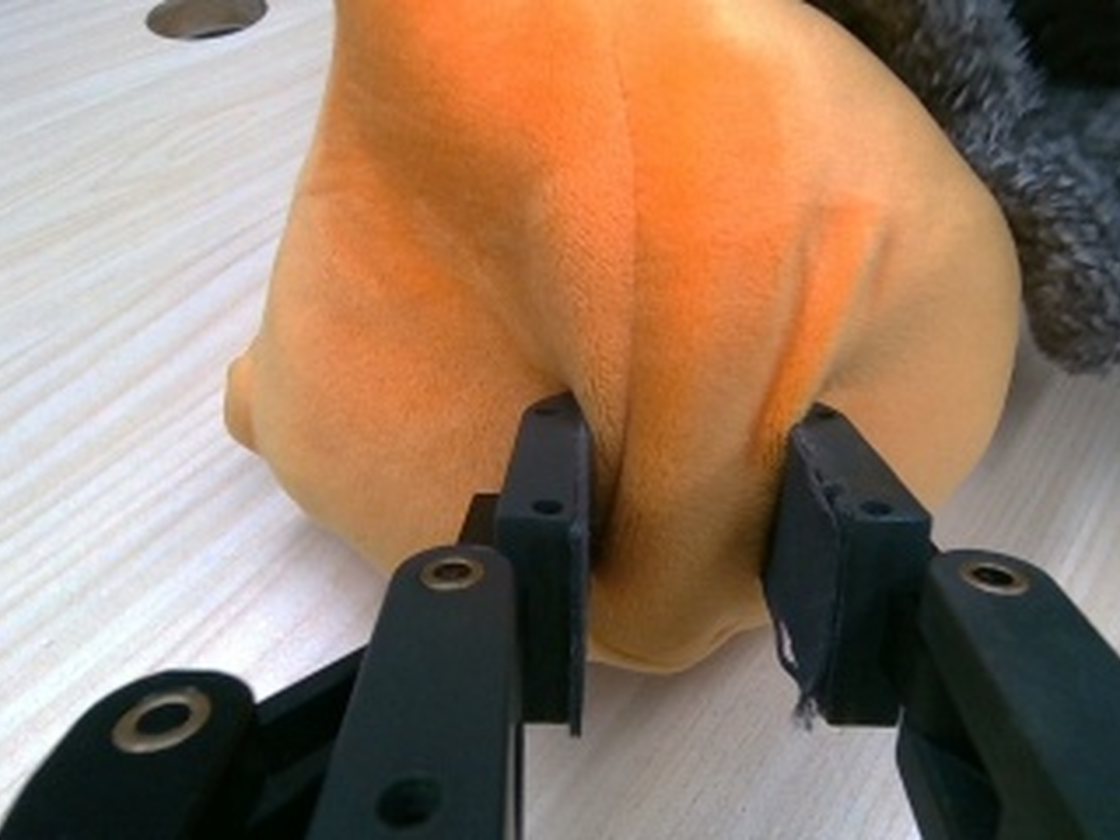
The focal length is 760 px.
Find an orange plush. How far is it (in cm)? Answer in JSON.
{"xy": [645, 211], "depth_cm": 9.0}
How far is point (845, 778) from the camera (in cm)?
14.1
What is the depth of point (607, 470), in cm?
9.4
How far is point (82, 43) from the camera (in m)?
0.309
